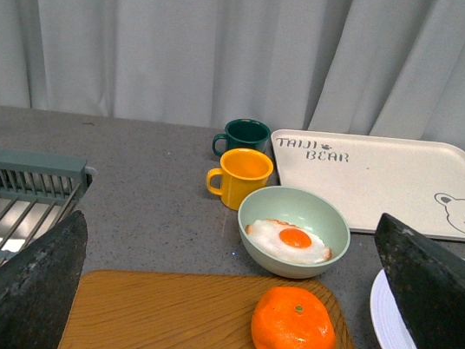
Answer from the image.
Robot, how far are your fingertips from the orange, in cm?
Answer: 24.2
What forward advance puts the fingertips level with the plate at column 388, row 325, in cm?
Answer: 13.7
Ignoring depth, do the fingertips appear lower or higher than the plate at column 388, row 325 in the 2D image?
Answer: higher
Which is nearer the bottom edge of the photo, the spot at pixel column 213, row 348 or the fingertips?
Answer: the spot at pixel column 213, row 348
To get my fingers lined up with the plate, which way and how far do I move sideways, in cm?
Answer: 18.3 to the right
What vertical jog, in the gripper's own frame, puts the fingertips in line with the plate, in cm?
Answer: 24.9 down
